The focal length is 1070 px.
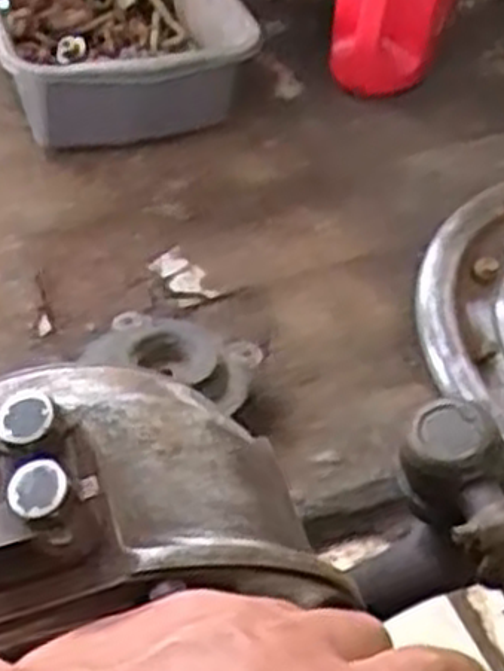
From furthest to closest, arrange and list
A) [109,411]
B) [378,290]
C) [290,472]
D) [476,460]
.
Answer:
[378,290] > [290,472] > [476,460] > [109,411]

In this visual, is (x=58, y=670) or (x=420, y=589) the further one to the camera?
(x=420, y=589)

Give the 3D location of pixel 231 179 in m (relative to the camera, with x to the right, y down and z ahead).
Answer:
(-0.019, -0.147, 1.000)

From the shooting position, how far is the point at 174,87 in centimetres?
98.9

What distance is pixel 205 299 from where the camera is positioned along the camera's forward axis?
36.40 inches

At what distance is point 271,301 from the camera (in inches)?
36.35

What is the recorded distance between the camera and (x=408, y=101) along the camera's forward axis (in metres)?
1.106

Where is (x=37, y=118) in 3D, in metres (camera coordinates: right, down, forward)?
(-0.199, -0.202, 0.975)

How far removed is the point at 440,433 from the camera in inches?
16.85

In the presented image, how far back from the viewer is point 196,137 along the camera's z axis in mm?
1034

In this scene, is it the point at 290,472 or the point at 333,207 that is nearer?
the point at 290,472

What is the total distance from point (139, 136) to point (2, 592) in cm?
74.9

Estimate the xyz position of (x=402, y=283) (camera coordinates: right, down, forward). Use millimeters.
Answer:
(127, -45, 926)

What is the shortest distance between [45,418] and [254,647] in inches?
3.54

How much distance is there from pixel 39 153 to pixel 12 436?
72.1cm

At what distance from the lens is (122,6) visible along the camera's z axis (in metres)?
1.038

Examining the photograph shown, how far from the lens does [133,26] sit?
102.3 cm

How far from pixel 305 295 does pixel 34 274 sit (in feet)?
0.769

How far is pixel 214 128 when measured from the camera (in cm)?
103.7

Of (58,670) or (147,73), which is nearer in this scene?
(58,670)

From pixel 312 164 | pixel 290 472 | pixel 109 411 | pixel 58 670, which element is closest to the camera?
pixel 58 670

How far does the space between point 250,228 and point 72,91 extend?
20.5 centimetres

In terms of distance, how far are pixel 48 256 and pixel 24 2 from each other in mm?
287
